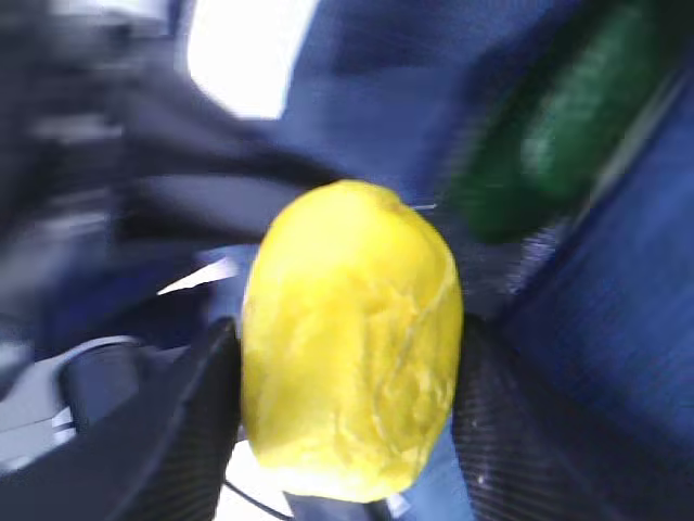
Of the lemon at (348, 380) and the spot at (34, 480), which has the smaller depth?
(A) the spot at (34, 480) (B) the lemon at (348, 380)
A

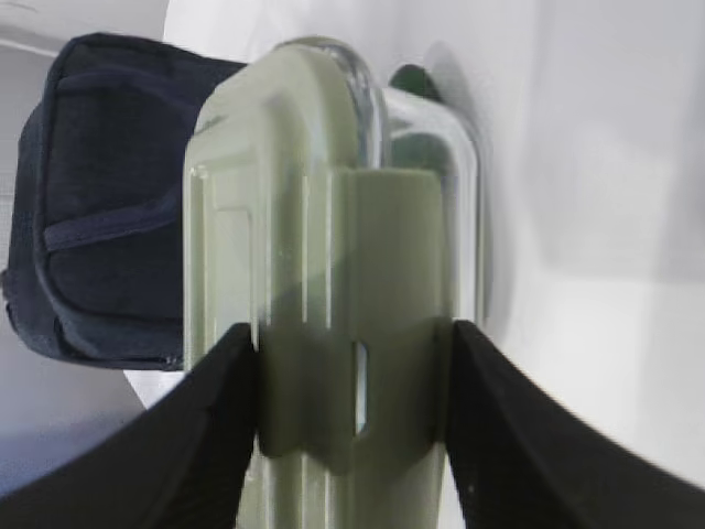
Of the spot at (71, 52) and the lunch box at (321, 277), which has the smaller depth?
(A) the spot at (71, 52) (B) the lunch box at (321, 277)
B

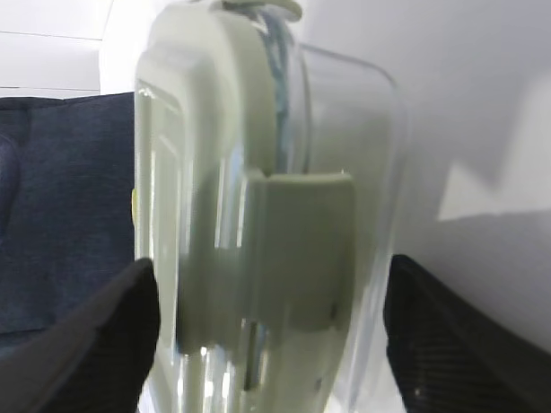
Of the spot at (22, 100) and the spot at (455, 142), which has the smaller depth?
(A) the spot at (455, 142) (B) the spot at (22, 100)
A

